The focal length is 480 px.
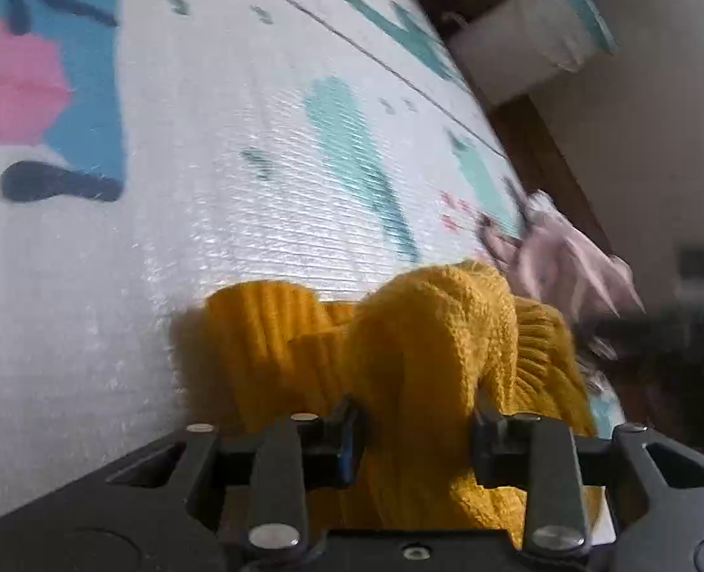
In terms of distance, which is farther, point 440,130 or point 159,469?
point 440,130

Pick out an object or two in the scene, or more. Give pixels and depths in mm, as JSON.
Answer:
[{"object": "pale pink garment", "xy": [568, 270], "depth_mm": 585}, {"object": "printed play mat", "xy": [189, 180], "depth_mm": 233}, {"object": "mustard knit sweater", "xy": [427, 347], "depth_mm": 121}]

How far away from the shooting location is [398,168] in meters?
0.464

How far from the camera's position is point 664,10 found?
50.04 inches

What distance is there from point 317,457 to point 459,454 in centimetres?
4.2

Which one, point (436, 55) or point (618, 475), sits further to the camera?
point (436, 55)

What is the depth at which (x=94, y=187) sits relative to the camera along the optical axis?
18.3cm

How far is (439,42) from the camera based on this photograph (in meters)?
1.080

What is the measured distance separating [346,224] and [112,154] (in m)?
0.177

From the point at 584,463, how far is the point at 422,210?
0.398m

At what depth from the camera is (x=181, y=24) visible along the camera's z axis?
280mm

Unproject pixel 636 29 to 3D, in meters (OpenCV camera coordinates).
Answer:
(1.011, -0.958, 1.339)

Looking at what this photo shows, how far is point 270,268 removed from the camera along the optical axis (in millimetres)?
255

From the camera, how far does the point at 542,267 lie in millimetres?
587

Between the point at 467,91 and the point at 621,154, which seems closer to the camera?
the point at 467,91

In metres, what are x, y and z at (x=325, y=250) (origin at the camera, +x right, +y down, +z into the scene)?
(-0.017, -0.022, 0.302)

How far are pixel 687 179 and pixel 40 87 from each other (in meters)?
1.691

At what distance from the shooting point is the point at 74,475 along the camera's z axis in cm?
12.8
